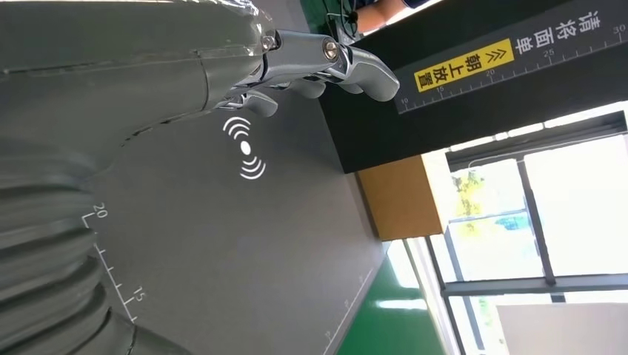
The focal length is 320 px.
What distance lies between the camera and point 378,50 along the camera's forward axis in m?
0.269
